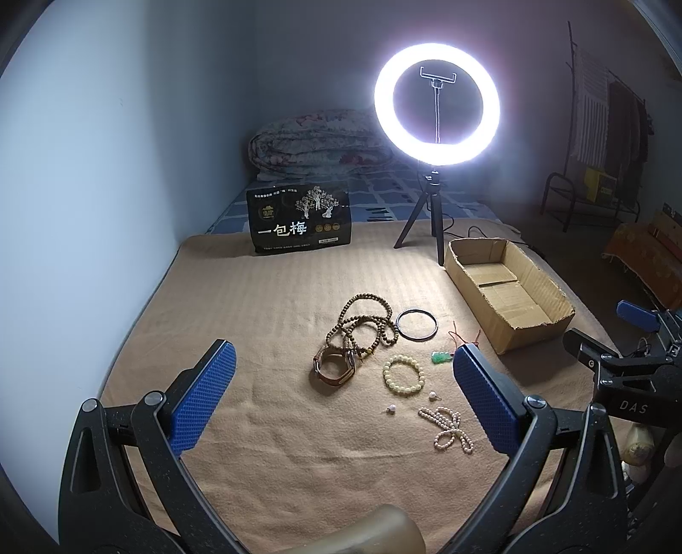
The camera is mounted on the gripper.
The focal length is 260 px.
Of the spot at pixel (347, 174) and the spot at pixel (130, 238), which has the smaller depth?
The spot at pixel (130, 238).

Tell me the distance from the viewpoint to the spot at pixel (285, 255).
~599 mm.

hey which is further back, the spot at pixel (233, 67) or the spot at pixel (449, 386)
The spot at pixel (233, 67).

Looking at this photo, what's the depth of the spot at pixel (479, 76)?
~355 mm.

